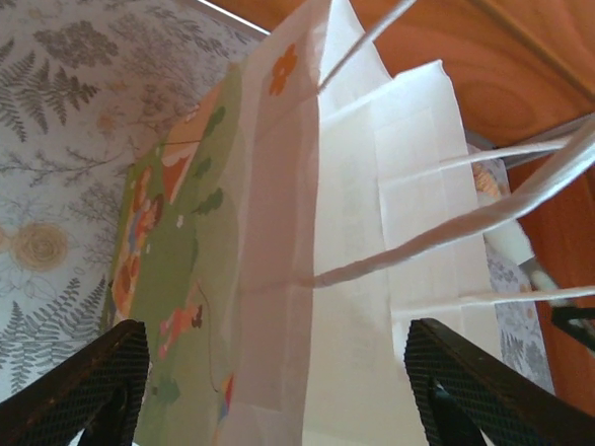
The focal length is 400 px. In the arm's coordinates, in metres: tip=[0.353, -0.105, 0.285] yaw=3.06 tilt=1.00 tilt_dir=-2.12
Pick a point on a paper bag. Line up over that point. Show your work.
Paper bag: at (269, 190)
Spot straight below the gripper: (75, 357)
Gap right in the image ≈ 0.026 m
Gap up in the image ≈ 0.062 m
Image right, in the arm's axes = (cos(yaw), sin(yaw)) = (cos(3.06), sin(3.06)) = (-0.997, 0.082)
Image up, in the arm's axes = (-sin(yaw), cos(yaw)) = (-0.082, -0.997)
Move = gap right · image right + gap up · image up = 0.026 · (-0.997, 0.082) + 0.062 · (-0.082, -0.997) = (-0.031, -0.060) m
Target = tip + move = (0.353, -0.105) + (-0.031, -0.060) = (0.322, -0.165) m
Distance to move = √((-0.031)² + (-0.060)²) = 0.068 m
Lined up before the move (within 0.02 m)? 0.068 ≥ 0.02, so no
